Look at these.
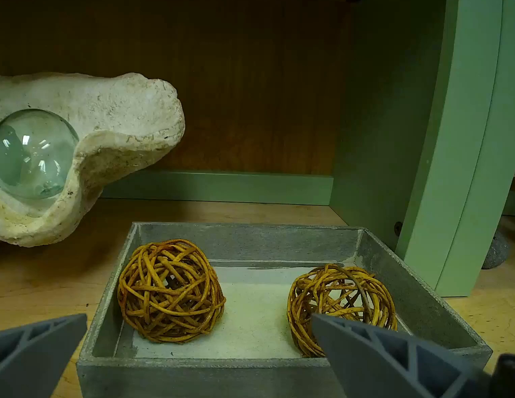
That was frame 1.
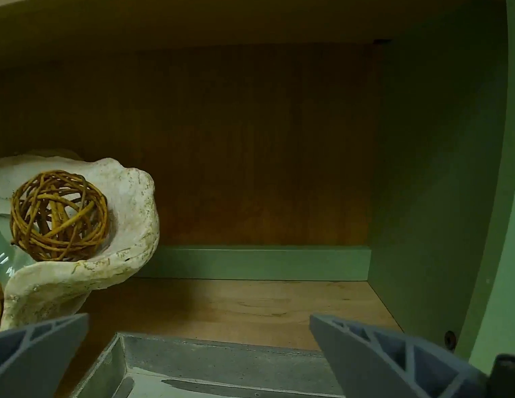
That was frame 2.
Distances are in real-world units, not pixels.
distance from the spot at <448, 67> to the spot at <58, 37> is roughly thirty-six centimetres
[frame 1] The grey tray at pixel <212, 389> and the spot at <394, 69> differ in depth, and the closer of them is the grey tray at pixel <212, 389>.
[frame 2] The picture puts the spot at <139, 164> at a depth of forty-eight centimetres.
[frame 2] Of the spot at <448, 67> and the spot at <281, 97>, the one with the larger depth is the spot at <281, 97>.
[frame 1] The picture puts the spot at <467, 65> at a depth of twenty-eight centimetres.
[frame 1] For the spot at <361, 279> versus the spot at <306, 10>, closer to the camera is the spot at <361, 279>.
